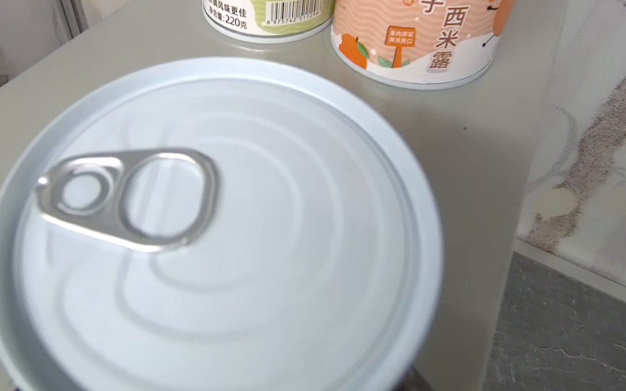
[request] Verify: the point at (535, 32) has smaller depth from the camera than the point at (387, 139). True or false?
[reply] False.
[request] What's the depth to the point at (129, 331)? Tell me briefly.
[reply] Estimated at 6.4 centimetres.
[request] The point at (305, 207) is less than 4 centimetres from camera, true? True or false?
[reply] False.
[request] how far apart the point at (287, 350) and the point at (535, 32)
Tell me briefly.
[reply] Just about 22.1 centimetres.
